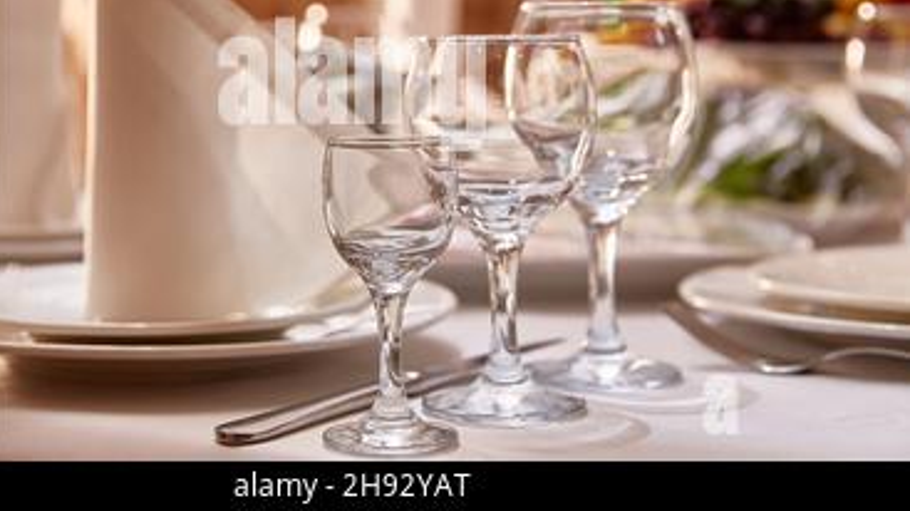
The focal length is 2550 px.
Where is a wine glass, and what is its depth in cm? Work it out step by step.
Position in the image: (621, 162)
Edges: (611, 390), (631, 3)
Size in the image = sqrt((631 - 611)^2 + (390 - 3)^2) = 388 px
Actual size: about 17.8 cm
Depth = focal length * actual size / size in the image = 2550 * 17.8 / 388 = 117.0 cm
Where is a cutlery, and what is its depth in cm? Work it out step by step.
Position in the image: (348, 403)
Edges: (216, 440), (564, 341)
Size in the image = sqrt((564 - 216)^2 + (440 - 341)^2) = 362 px
Actual size: about 14.6 cm
Depth = focal length * actual size / size in the image = 2550 * 14.6 / 362 = 102.8 cm
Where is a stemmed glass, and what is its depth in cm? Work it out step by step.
Position in the image: (507, 187)
Edges: (502, 38), (507, 425)
Size in the image = sqrt((507 - 502)^2 + (425 - 38)^2) = 387 px
Actual size: about 16.1 cm
Depth = focal length * actual size / size in the image = 2550 * 16.1 / 387 = 106.1 cm
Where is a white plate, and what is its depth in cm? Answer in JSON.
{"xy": [154, 353], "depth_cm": 107.0}
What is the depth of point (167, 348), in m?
1.077
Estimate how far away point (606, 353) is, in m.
1.145
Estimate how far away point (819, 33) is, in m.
1.853
